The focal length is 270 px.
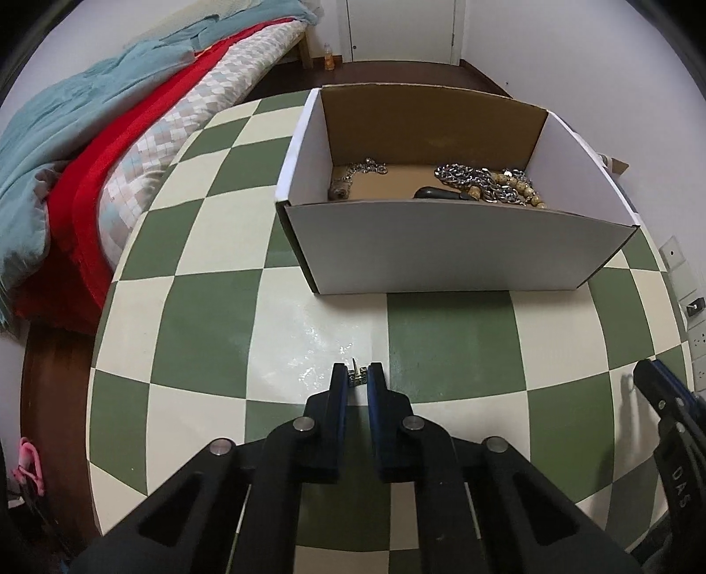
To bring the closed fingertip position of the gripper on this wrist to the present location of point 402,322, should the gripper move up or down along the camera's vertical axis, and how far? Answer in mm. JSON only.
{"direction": "up", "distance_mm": 22}

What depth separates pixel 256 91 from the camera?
134.0 cm

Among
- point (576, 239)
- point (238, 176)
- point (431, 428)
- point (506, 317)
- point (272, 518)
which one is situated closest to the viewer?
point (272, 518)

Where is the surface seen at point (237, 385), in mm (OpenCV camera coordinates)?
(-64, 47, 132)

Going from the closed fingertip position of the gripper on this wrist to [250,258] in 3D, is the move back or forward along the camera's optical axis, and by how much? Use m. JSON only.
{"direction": "forward", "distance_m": 0.037}

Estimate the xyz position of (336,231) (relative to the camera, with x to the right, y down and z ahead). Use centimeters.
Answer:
(-0.7, -2.6, 10.1)

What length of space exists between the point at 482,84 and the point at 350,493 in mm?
2143

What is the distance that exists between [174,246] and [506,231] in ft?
0.73

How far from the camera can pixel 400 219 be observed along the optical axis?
0.10m

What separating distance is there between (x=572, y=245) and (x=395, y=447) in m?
0.12

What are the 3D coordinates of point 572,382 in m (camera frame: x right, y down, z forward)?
(0.129, 0.049, 0.117)

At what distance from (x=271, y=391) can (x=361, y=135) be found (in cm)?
18.1

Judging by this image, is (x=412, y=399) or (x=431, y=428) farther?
(x=412, y=399)

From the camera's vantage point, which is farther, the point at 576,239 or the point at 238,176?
the point at 238,176

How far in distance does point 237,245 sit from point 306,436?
14.5 centimetres

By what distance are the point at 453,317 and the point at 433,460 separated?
94 mm

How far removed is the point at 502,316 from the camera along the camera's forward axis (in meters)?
0.14

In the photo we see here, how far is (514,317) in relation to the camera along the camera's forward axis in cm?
13.8

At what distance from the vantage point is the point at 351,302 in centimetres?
14.9

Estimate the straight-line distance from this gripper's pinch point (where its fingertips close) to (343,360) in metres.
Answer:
0.008

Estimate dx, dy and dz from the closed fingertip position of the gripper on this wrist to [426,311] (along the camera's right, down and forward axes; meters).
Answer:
(0.039, -0.028, 0.014)

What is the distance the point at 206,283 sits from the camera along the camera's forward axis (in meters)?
0.16

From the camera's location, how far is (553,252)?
107mm

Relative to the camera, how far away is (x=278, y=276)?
0.524 feet

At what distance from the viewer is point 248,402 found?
0.13 metres

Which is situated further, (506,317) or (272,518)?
(506,317)

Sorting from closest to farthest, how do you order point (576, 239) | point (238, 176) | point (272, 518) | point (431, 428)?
1. point (272, 518)
2. point (431, 428)
3. point (576, 239)
4. point (238, 176)
